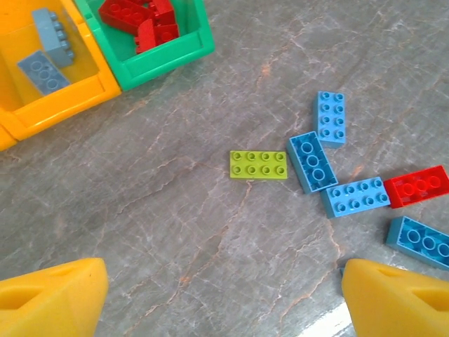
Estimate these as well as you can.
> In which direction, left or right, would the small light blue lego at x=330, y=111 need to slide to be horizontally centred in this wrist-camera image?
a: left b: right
a: left
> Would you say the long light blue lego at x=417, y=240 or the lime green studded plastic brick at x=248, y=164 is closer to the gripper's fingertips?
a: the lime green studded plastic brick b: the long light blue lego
a: the lime green studded plastic brick
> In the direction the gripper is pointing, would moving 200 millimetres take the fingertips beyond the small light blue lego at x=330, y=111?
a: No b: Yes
a: No
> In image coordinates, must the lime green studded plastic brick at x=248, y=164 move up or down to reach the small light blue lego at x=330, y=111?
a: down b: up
b: up
